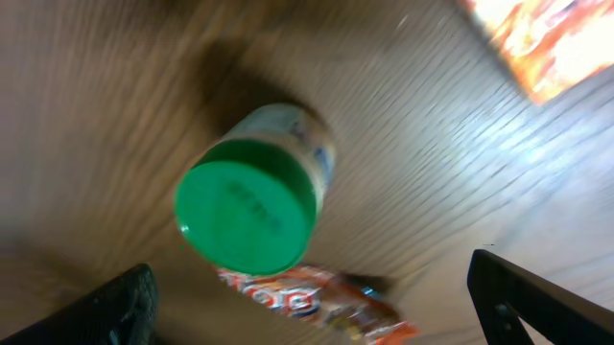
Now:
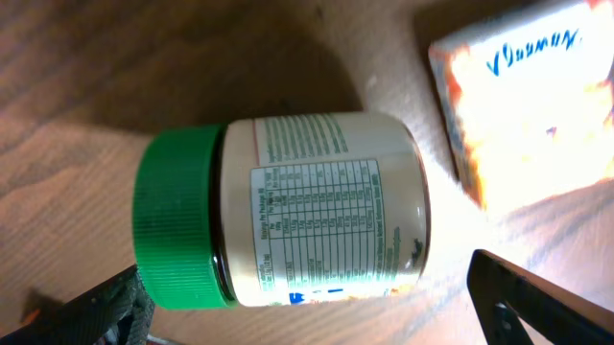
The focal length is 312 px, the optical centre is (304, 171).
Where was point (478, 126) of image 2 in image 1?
[498, 24]
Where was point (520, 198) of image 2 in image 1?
[567, 79]
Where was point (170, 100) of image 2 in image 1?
[263, 77]
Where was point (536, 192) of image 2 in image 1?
[583, 68]
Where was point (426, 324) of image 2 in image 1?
[522, 232]
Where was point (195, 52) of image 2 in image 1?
[272, 39]
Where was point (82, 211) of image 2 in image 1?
hidden
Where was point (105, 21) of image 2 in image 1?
[216, 37]
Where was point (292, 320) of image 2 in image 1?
[390, 237]
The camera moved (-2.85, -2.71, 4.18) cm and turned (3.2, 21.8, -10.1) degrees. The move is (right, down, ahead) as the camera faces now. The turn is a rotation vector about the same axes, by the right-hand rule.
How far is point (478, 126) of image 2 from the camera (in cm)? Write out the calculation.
Match in image 1: (498, 24)
Lens distortion: small
Without the rotation = (498, 24) rotated by (-3.2, -21.8, 10.1) degrees = (374, 85)
Parallax in x = 374 − 478 = -104 px
Pixels from centre = 374 − 304 = 70 px
Depth = (focal length × move right − pixels from centre × move ahead) ÷ parallax = (312 × (-2.85) − 70 × 4.18) ÷ (-104) = (-889.2 − 292.6) ÷ (-104) = -1181.8 ÷ (-104) = 11.4 cm
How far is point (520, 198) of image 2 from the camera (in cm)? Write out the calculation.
Match in image 1: (567, 79)
Lens distortion: small
Without the rotation = (567, 79) rotated by (-3.2, -21.8, 10.1) degrees = (414, 142)
Parallax in x = 414 − 520 = -106 px
Pixels from centre = 414 − 304 = 110 px
Depth = (focal length × move right − pixels from centre × move ahead) ÷ parallax = (312 × (-2.85) − 110 × 4.18) ÷ (-106) = (-889.2 − 459.8) ÷ (-106) = -1349 ÷ (-106) = 12.7 cm
